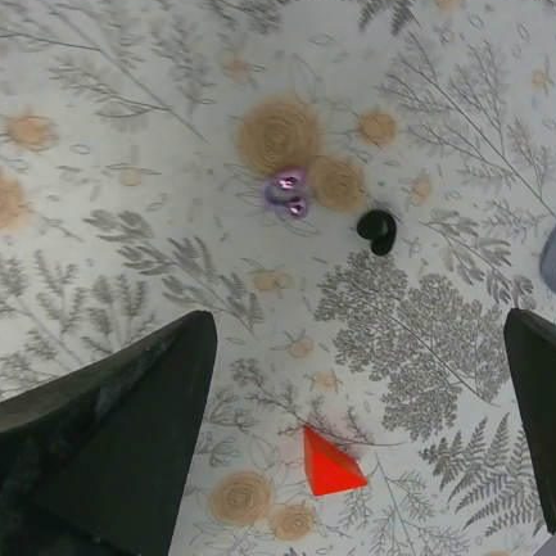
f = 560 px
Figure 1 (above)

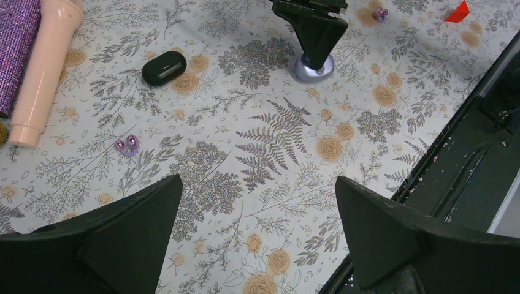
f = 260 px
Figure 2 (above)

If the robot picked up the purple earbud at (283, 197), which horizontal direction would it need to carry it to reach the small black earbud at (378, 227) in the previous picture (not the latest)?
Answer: Right
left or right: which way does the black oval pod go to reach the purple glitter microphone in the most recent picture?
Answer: Left
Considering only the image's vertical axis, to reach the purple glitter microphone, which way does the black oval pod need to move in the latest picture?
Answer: Up
